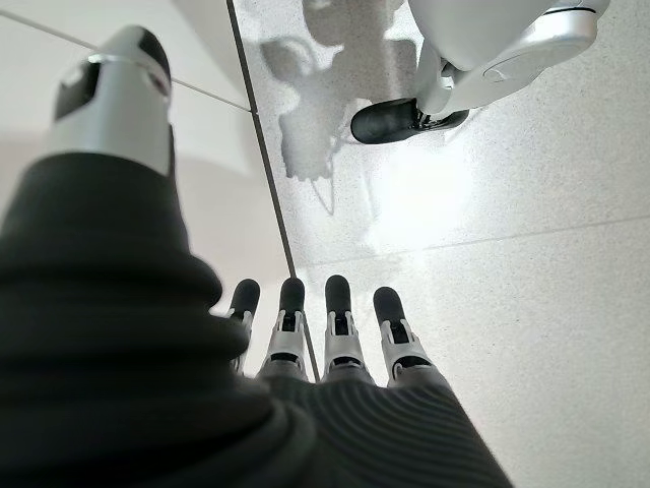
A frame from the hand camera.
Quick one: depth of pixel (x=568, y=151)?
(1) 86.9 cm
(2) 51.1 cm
(2)
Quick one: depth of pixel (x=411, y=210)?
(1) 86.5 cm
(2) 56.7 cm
(2)
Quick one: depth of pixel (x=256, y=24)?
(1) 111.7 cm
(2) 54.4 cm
(2)
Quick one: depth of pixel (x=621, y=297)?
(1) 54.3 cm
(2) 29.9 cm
(1)
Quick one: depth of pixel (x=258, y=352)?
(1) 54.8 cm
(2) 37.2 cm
(2)
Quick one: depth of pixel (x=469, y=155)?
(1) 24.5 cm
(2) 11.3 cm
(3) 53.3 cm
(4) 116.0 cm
(3)
